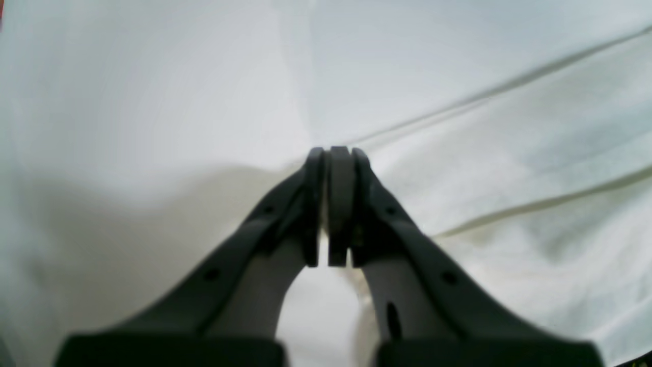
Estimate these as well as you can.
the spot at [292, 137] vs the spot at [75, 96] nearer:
the spot at [292, 137]
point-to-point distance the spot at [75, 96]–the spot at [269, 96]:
17 cm
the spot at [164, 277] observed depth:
21 cm
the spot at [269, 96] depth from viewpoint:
18 cm
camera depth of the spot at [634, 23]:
13 cm
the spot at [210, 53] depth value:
18 cm
